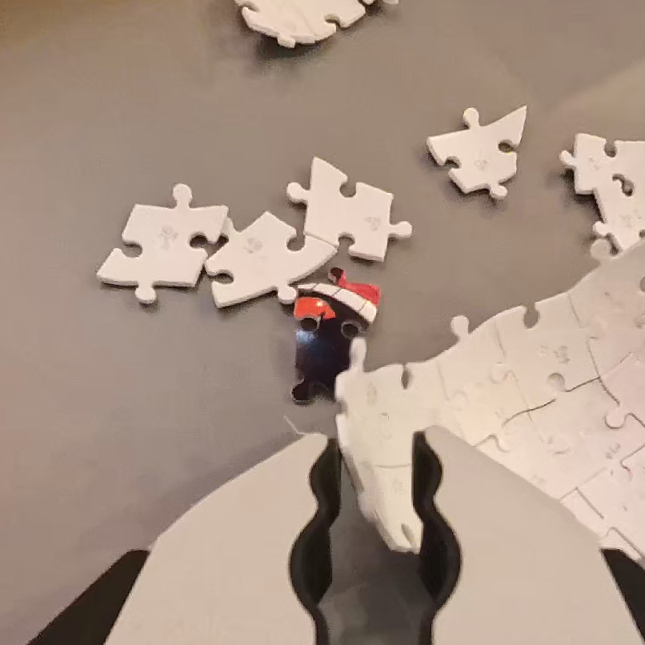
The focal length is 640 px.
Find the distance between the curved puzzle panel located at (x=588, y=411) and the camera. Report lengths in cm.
18.2

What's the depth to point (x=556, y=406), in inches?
7.2

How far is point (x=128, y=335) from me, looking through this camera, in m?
0.194

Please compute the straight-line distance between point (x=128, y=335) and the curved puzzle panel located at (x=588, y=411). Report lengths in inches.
5.3

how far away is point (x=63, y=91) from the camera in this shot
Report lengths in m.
0.235

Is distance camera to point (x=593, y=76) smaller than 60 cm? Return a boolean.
true

